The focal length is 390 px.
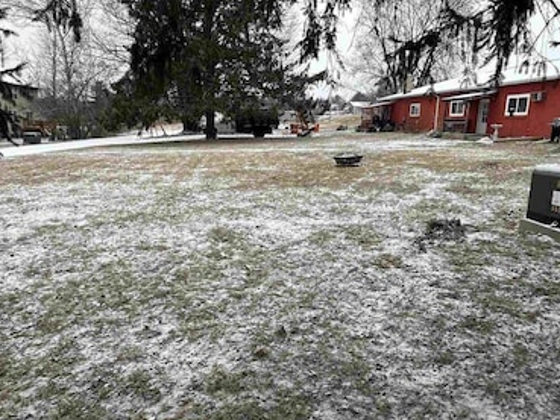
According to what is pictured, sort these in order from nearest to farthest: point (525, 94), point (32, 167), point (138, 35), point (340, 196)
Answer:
point (138, 35), point (340, 196), point (32, 167), point (525, 94)

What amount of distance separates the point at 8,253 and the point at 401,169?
8.57 metres

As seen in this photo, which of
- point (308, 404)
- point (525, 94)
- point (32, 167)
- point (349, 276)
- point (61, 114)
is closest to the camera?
point (308, 404)

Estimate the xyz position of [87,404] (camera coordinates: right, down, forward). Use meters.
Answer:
(-1.01, 1.01, 2.13)

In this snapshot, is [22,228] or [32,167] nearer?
[22,228]

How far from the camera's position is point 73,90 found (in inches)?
1007

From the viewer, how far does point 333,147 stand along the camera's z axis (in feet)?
55.6

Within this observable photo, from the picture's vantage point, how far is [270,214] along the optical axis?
591 centimetres

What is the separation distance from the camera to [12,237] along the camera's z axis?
487 centimetres

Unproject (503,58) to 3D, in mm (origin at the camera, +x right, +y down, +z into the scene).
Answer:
(2191, -1500, 3791)

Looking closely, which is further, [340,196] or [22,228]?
[340,196]

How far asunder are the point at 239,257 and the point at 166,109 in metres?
16.9

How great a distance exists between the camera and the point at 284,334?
276cm

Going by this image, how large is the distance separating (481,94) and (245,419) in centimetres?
2152

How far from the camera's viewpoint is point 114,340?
271 cm

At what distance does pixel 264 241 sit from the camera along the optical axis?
468 centimetres

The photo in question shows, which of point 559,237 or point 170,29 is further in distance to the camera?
point 559,237

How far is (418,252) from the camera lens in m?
4.27

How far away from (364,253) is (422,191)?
357 cm

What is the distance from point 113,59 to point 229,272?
2275cm

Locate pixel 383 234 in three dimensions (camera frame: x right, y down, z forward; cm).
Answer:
(128, 29, 490)

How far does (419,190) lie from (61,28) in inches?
247

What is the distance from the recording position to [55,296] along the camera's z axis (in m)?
3.34
